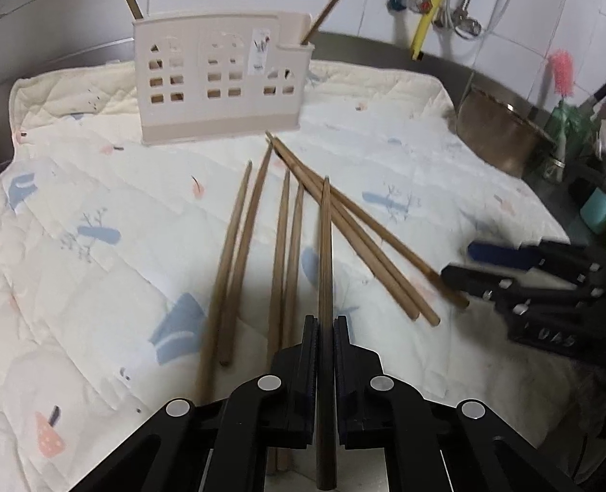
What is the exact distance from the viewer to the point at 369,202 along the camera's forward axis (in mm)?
264

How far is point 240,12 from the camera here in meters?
0.21

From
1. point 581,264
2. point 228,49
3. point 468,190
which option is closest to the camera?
point 581,264

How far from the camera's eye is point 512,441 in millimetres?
42

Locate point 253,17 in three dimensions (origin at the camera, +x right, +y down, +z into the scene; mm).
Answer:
(-52, -217, 217)

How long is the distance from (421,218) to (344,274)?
0.11 m

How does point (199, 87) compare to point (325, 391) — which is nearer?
point (325, 391)

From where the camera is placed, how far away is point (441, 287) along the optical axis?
8.11 inches

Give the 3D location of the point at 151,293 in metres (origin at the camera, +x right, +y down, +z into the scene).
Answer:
(-0.098, 0.030, 0.172)

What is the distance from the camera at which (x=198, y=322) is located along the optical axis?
0.543 feet

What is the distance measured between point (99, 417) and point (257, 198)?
0.20 m

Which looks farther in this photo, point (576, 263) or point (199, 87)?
point (199, 87)

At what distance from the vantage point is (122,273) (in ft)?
0.58

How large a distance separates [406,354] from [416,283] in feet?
0.20

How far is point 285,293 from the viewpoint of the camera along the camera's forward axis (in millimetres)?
186

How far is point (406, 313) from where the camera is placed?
187mm

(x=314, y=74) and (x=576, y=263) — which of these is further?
(x=314, y=74)

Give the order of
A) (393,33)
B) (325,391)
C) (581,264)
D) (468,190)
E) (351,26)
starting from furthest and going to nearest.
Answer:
1. (393,33)
2. (351,26)
3. (468,190)
4. (581,264)
5. (325,391)

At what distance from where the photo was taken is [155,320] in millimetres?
161

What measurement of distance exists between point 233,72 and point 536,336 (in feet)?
1.08

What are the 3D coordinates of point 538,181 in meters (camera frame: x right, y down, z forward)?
(0.456, -0.130, 0.432)

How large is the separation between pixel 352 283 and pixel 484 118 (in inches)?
14.21

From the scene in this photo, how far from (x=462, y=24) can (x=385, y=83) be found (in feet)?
0.67
